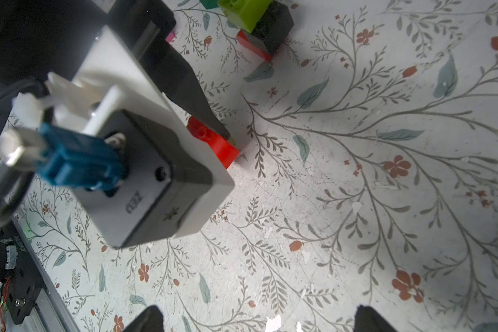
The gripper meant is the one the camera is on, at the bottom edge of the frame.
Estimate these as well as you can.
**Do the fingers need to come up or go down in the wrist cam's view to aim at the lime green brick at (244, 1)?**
up

